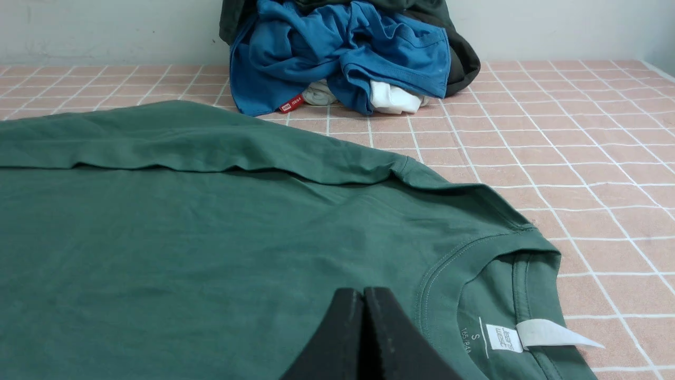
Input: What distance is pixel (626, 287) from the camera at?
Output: 34.1 centimeters
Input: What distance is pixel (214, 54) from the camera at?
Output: 73.5 centimeters
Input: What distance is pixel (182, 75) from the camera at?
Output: 69.6 centimeters
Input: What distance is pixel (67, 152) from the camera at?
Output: 48.8 centimeters
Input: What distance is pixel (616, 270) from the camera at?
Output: 35.6 centimeters
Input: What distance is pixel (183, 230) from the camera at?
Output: 39.4 centimeters
